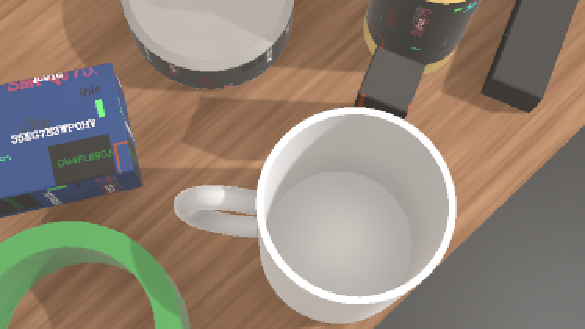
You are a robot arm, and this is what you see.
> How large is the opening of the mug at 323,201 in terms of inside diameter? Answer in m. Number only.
0.074
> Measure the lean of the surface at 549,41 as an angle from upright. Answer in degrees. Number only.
90
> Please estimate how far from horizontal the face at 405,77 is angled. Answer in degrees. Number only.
0
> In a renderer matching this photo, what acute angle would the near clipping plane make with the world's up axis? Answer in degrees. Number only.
75
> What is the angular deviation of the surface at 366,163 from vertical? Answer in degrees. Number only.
0
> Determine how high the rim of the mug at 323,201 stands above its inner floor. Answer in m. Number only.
0.092
